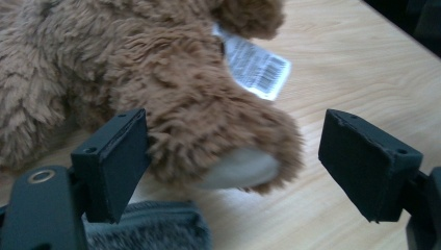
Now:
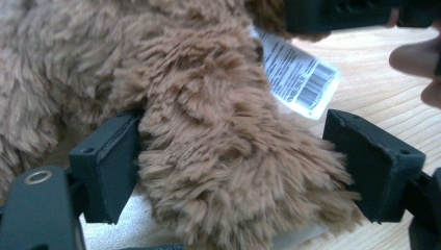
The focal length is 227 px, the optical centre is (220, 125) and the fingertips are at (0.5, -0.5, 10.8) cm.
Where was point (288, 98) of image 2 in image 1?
[248, 84]
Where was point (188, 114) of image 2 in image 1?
[159, 80]
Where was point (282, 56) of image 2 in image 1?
[244, 52]
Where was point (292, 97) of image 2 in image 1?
[251, 83]
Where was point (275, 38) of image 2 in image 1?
[237, 38]
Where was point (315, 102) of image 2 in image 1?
[270, 87]
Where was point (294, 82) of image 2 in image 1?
[253, 72]
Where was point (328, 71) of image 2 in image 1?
[280, 62]
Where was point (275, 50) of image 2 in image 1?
[238, 47]
